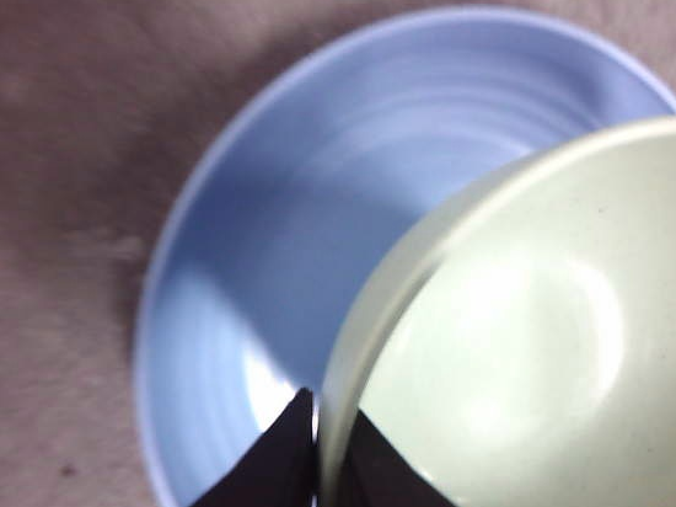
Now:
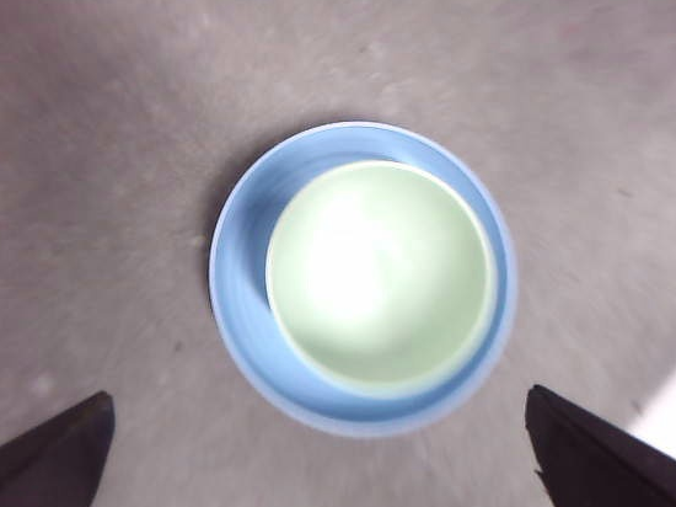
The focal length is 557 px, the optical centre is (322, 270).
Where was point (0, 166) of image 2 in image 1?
out of view
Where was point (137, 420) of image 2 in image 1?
out of view
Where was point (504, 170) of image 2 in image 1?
out of view
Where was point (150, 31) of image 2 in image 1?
out of view
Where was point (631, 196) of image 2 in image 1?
out of view
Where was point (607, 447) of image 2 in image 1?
on the gripper
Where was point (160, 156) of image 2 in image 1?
[42, 41]
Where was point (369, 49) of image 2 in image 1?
out of view
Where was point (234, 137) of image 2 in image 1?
[222, 13]
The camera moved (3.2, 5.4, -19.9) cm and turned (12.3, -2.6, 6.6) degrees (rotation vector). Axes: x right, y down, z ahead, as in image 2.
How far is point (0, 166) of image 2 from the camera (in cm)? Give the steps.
Same point in image 1: out of view, so can't triangulate
Depth ≈ 34.5 cm
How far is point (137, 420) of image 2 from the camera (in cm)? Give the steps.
Same point in image 1: out of view, so can't triangulate
Depth ≈ 34.2 cm
